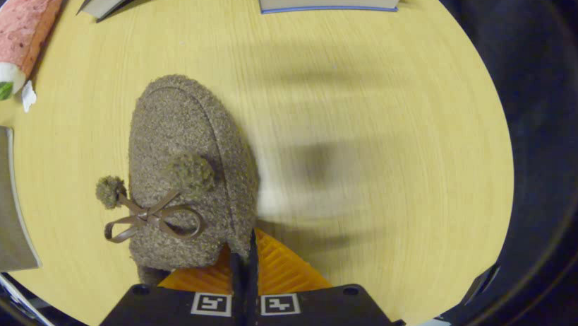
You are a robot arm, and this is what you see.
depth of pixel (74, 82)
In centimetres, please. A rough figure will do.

17cm.

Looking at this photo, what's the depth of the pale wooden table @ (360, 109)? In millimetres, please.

179mm.

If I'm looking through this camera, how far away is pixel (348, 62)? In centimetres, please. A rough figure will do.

18cm.

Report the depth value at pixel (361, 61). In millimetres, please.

183mm.

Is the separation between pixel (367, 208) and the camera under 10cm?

No.

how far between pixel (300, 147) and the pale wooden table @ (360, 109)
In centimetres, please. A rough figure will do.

6cm.

